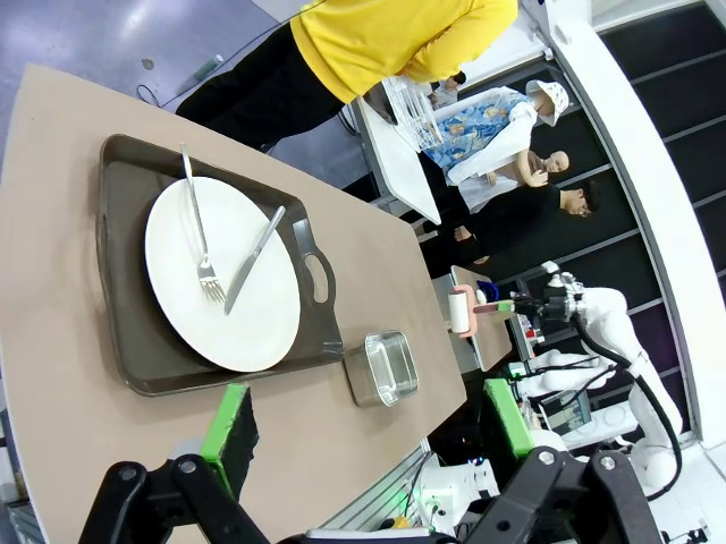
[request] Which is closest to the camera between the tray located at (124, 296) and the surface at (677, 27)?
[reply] The tray located at (124, 296) is the nearer one.
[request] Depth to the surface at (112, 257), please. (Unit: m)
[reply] It's about 0.37 m away.
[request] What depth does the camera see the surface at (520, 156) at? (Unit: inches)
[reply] Its depth is about 80 in.
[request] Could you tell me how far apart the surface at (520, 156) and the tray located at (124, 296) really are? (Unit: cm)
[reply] Around 209 cm, point to point.
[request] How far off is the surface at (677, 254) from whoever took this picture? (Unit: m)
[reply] It's roughly 3.34 m from the lens.
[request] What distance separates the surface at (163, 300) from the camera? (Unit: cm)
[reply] Looks like 39 cm.
